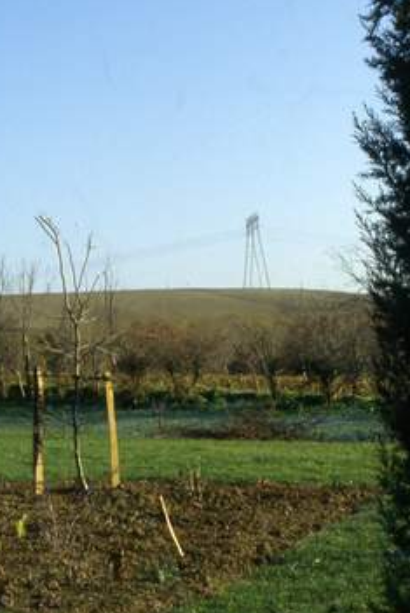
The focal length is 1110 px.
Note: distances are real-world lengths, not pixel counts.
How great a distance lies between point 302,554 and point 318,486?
15.1 ft

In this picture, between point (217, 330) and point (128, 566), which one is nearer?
point (128, 566)

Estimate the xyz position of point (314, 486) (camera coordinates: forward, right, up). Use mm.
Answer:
(14286, 1400, -2308)

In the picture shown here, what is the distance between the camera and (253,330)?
37138mm

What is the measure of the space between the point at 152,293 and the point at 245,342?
121 feet

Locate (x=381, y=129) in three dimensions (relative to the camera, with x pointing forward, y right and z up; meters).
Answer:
(5.40, 0.84, 0.85)

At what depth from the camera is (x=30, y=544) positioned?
32.5 feet

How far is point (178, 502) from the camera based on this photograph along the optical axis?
1244 cm

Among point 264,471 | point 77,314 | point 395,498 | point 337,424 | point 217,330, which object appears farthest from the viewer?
point 217,330

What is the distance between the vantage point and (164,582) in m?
8.52

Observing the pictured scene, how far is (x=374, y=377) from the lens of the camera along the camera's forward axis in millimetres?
5409

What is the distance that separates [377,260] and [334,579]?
4.17 m

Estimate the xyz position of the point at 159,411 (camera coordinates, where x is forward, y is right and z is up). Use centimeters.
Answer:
(2813, -115, -268)

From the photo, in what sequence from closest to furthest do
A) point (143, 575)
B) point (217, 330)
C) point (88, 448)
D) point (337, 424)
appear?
point (143, 575)
point (88, 448)
point (337, 424)
point (217, 330)

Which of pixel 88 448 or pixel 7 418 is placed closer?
pixel 88 448

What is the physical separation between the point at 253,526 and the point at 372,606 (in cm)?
592

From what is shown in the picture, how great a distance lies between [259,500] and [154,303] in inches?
2125

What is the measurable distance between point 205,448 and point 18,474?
5.07m

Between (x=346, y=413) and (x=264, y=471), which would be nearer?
(x=264, y=471)

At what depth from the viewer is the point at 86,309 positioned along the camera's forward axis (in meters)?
12.1

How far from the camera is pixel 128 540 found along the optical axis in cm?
995

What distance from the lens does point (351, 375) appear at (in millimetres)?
33145

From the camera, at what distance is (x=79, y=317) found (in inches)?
465
